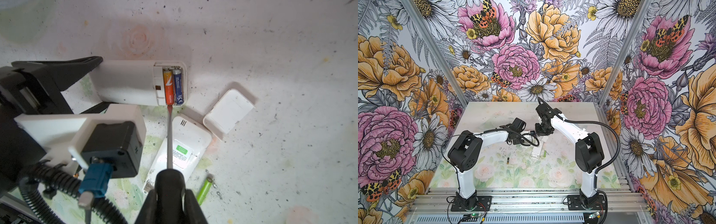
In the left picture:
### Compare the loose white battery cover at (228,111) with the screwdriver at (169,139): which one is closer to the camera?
screwdriver

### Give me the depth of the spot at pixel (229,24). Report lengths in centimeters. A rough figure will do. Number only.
17

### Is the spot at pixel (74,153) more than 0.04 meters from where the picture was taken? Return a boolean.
True

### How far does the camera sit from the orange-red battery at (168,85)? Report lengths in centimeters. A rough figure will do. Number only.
17

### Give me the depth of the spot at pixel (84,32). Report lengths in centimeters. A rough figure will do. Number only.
21

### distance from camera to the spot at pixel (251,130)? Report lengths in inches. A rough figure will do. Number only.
7

